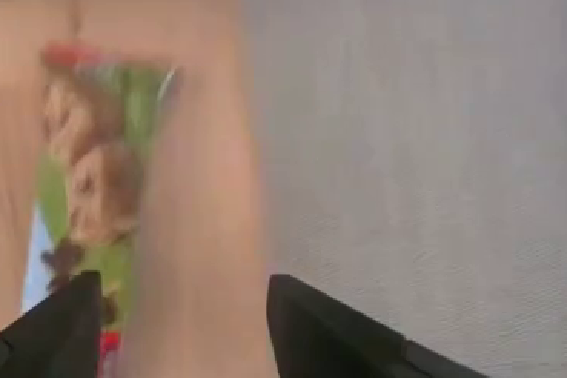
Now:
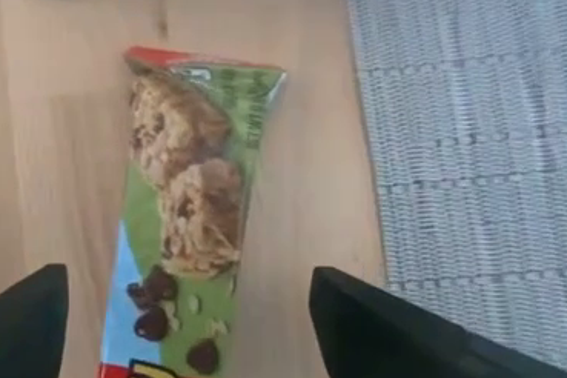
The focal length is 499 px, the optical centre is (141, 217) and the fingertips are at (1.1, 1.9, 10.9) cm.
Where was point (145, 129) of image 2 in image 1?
[54, 120]
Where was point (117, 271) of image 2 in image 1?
[33, 241]
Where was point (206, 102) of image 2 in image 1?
[106, 96]
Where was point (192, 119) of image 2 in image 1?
[94, 112]
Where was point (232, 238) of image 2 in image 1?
[129, 211]
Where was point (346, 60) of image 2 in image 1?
[232, 56]
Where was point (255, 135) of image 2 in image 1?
[147, 125]
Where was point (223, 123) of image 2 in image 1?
[120, 116]
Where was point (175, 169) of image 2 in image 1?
[79, 155]
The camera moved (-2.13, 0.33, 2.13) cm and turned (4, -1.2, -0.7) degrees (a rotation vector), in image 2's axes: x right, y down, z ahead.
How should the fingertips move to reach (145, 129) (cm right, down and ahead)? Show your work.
Match in image 1: (54, 120)
Lens distortion: small
With the camera's turn undone = (54, 120) rotated by (-4, 1.2, 0.7) degrees = (67, 155)
Shift in x = 67 - 145 = -78 px
Pixels from centre = 67 - 141 = -74 px
Depth = (focal length * move right - pixels from centre * move ahead) / shift = (499 * (-2.13) - (-74) * 2.13) / (-78) = (-1062.87 - (-157.62)) / (-78) = -905.25 / (-78) = 11.6 cm
Right of the camera = (x - centre x) * depth / focal length = (145 - 141) * 11.6 / 499 = 0.1 cm
Down from the camera = (y - centre y) * depth / focal length = (129 - 217) * 11.6 / 499 = -2.0 cm
From the fingertips = (right, down, depth) - fingertips = (0.1, -2.0, 11.6) - (1.1, 1.9, 10.9) = (-1.0, -3.9, 0.7) cm
Between the fingers? no
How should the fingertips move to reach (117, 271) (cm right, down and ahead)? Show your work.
Match in image 1: (33, 241)
Lens distortion: small
With the camera's turn undone = (33, 241) rotated by (-4, 1.2, 0.7) degrees = (43, 275)
Shift in x = 43 - 117 = -74 px
Pixels from centre = 43 - 141 = -98 px
Depth = (focal length * move right - pixels from centre * move ahead) / shift = (499 * (-2.13) - (-98) * 2.13) / (-74) = (-1062.87 - (-208.74)) / (-74) = -854.13 / (-74) = 11.5 cm
Right of the camera = (x - centre x) * depth / focal length = (117 - 141) * 11.5 / 499 = -0.6 cm
Down from the camera = (y - centre y) * depth / focal length = (271 - 217) * 11.5 / 499 = 1.2 cm
From the fingertips = (right, down, depth) - fingertips = (-0.6, 1.2, 11.5) - (1.1, 1.9, 10.9) = (-1.7, -0.7, 0.6) cm
Between the fingers? maybe
